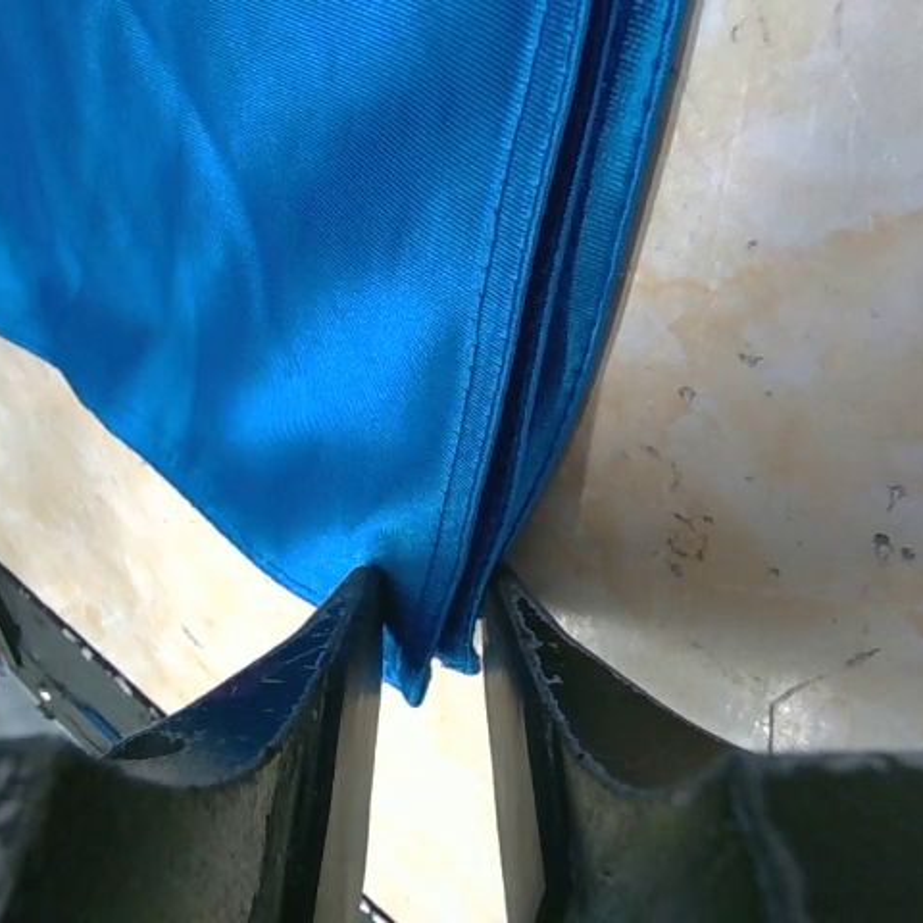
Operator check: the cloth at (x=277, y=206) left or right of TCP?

Left

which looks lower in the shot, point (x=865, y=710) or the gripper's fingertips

Point (x=865, y=710)

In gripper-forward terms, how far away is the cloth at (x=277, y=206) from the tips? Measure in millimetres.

41 millimetres

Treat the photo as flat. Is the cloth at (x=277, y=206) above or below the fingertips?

Above

